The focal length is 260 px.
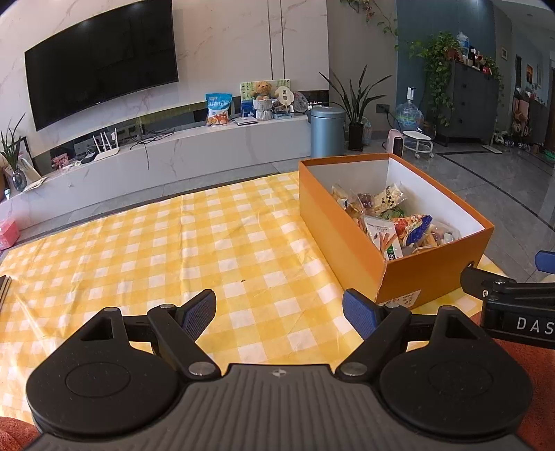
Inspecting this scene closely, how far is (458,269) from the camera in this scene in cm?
29.6

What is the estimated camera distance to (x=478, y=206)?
48.57 inches

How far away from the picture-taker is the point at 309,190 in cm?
42.6

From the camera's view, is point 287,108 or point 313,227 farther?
point 287,108

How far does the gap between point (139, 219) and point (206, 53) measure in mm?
1566

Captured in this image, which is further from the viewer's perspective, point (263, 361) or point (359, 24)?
point (359, 24)

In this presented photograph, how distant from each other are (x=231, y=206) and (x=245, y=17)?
1.722m

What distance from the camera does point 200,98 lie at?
5.433ft

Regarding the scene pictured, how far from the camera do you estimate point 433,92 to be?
1.962m

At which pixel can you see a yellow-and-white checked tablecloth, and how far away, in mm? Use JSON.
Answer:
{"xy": [173, 249], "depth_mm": 458}

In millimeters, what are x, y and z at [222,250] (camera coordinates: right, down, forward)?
(-99, 31, 449)

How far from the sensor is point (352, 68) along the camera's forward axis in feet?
6.003

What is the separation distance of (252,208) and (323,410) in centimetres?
52.3

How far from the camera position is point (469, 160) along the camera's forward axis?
1888 mm

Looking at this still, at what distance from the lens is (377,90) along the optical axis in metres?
1.998

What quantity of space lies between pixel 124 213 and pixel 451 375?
704 millimetres

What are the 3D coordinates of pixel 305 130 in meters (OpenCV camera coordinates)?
(0.196, -0.752, 1.774)

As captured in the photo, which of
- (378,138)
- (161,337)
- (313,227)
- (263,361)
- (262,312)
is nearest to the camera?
(161,337)
